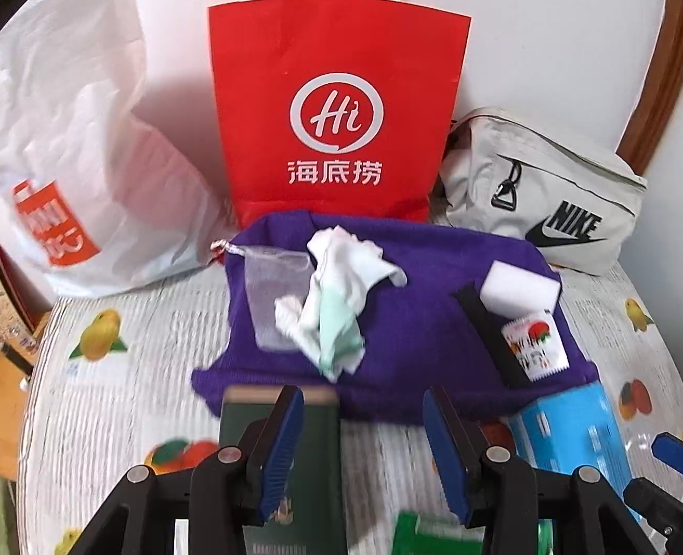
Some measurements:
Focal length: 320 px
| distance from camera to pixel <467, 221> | 15.0 in. |
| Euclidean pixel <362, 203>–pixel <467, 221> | 5.5 in. |
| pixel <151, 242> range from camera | 10.5 in. |
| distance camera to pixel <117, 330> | 11.0 in. |
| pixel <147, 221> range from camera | 9.8 in. |
